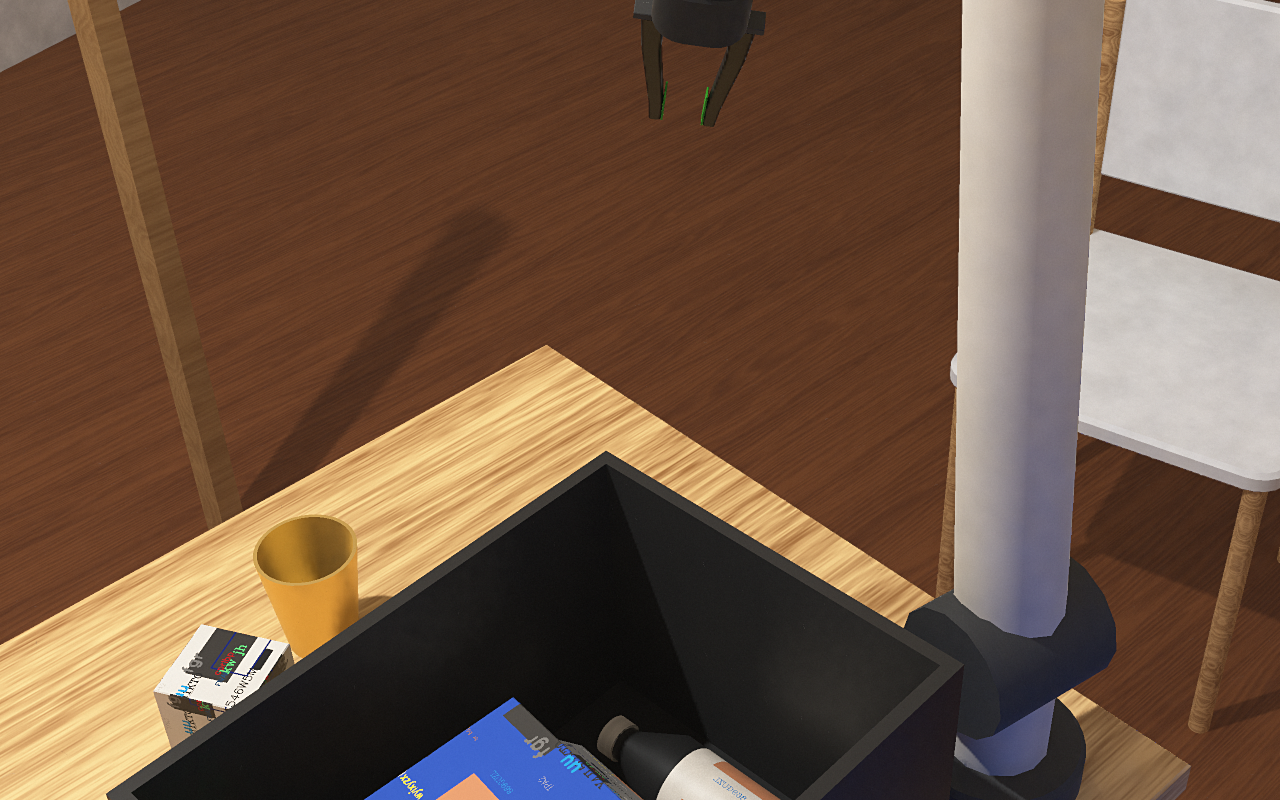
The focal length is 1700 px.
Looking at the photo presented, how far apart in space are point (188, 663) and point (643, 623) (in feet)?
1.048

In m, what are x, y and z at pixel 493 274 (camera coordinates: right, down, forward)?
(-0.279, -0.239, 3.242)

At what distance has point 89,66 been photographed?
216.8 cm

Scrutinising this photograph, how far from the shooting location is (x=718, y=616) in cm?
115.9

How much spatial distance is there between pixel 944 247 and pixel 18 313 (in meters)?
1.755

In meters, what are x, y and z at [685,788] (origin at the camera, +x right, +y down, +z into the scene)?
(0.031, 0.261, 1.146)

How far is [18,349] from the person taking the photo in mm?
3111

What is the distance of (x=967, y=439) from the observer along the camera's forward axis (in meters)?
1.033

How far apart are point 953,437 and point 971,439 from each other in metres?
1.252

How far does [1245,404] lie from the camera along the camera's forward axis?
212.0 cm

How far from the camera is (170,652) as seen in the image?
4.422 ft

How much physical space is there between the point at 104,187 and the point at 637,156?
1115 millimetres

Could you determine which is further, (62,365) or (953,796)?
(62,365)

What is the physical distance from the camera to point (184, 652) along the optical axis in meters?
1.160

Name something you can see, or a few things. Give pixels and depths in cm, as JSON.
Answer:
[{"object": "cup", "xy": [307, 561], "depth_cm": 134.6}]

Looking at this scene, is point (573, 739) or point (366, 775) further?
point (573, 739)

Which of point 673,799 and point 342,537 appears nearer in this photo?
point 673,799

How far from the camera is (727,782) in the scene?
1.144 meters
